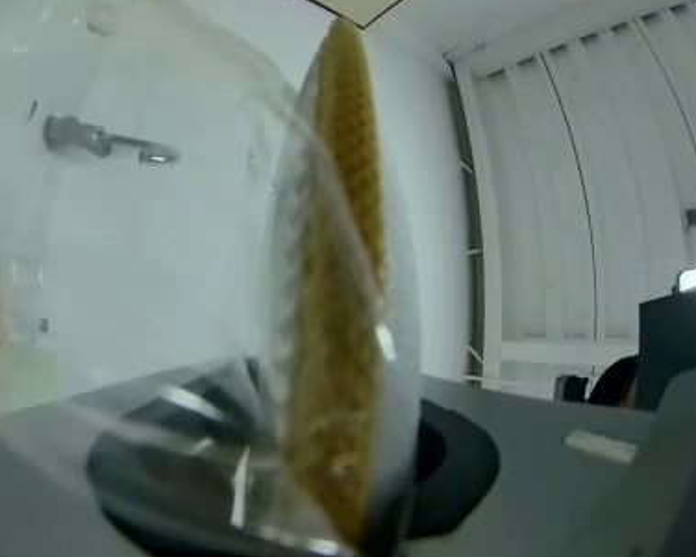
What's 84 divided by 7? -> 12
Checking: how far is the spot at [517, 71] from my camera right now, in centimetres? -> Close to 146.6 cm.
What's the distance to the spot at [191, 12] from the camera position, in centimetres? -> 46.8 cm or so.
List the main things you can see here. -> Yellow-brown textured object, clear material, grey surface, dark rounded shapes, metal fitting, white walls
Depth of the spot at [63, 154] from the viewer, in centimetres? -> 32.3 cm or so.
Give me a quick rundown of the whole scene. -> A tall yellow-brown textured object stands upright in the middle, with clear, shiny material in front of it and to the left. Behind it are a grey surface with dark rounded shapes, white walls and a panelled white area on the right.
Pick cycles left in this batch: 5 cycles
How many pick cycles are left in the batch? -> 5 cycles
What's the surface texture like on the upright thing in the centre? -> It has a bumpy, grid-like texture, clearest near the top.
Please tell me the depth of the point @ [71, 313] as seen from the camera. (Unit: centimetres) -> 36.9 cm from the camera.
